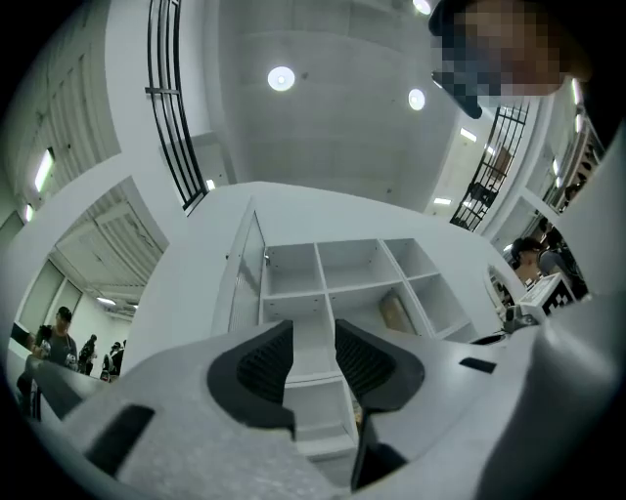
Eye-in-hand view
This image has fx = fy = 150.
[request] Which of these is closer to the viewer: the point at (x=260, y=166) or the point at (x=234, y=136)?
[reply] The point at (x=234, y=136).
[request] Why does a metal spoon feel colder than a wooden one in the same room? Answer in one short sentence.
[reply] Metal conducts heat away from your hand faster than wood does.
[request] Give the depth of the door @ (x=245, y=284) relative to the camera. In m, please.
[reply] Around 0.43 m.
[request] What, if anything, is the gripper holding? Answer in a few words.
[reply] Nothing; it is empty.
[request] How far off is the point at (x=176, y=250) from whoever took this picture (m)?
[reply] Around 1.10 m.
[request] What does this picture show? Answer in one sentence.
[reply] A wide-angle view past two black gripper jaws shows a white shelving unit with many compartments in a bright indoor space, with people in the background and ceiling lights above.
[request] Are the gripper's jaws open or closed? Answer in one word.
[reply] Open
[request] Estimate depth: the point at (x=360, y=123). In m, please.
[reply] Around 3.45 m.
